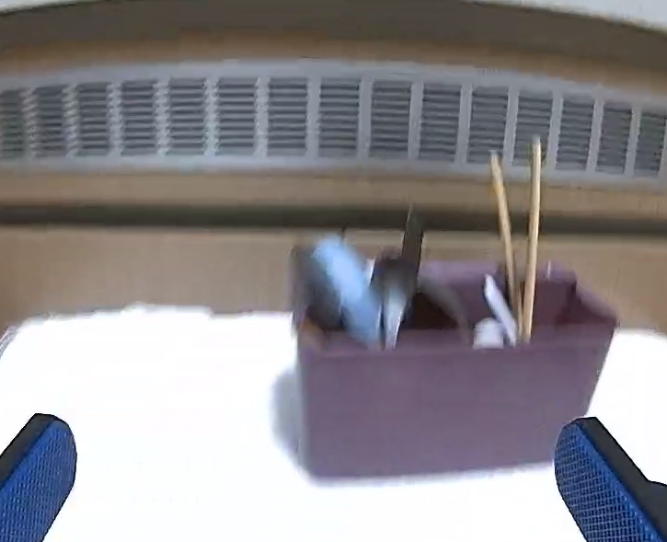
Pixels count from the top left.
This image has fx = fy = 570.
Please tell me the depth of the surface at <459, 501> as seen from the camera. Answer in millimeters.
316 mm.
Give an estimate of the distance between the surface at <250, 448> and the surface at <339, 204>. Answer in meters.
0.20 m.
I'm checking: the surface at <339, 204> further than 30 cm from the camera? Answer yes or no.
Yes.
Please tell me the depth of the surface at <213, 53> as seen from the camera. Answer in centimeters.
39 cm.
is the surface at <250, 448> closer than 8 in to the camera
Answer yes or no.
No.
